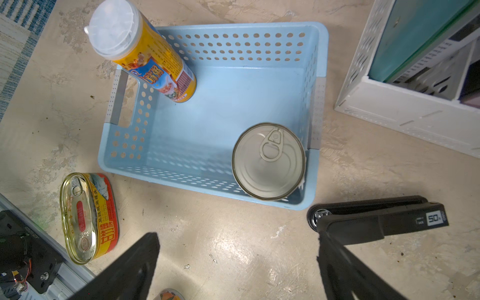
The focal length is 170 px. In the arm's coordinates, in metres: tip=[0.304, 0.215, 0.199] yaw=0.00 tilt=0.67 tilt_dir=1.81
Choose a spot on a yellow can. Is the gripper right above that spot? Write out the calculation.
Yellow can: pixel (124, 36)
Spot straight below the gripper: (259, 204)
Gap right in the picture ≈ -0.134 m
Gap up in the picture ≈ 0.177 m
Picture right, in the arm's axes = (cos(yaw), sin(yaw)) = (cos(0.00), sin(0.00)) = (1.000, 0.000)
Picture up, in the arm's axes = (-sin(yaw), cos(yaw)) = (0.000, 1.000)
Move = gap right × picture right + gap up × picture up = -0.134 × (1.000, 0.000) + 0.177 × (0.000, 1.000) = (-0.134, 0.177) m
Goal = tip + move = (0.304, 0.215) + (-0.134, 0.177) = (0.170, 0.392) m
Length of the move = √((-0.134)² + 0.177²) = 0.222 m
Lined up (within 0.02 m)? 0.222 ≥ 0.02, so no
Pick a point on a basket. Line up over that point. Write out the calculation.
Basket: pixel (259, 66)
Spot straight below the gripper: (259, 204)
Gap right in the picture ≈ 0.005 m
Gap up in the picture ≈ 0.223 m
Picture right, in the arm's axes = (cos(yaw), sin(yaw)) = (cos(0.00), sin(0.00)) = (1.000, 0.000)
Picture up, in the arm's axes = (-sin(yaw), cos(yaw)) = (0.000, 1.000)
Move = gap right × picture right + gap up × picture up = 0.005 × (1.000, 0.000) + 0.223 × (0.000, 1.000) = (0.005, 0.223) m
Goal = tip + move = (0.304, 0.215) + (0.005, 0.223) = (0.309, 0.438) m
Length of the move = √(0.005² + 0.223²) = 0.223 m
Lined up before moving (within 0.02 m)? 0.223 ≥ 0.02, so no
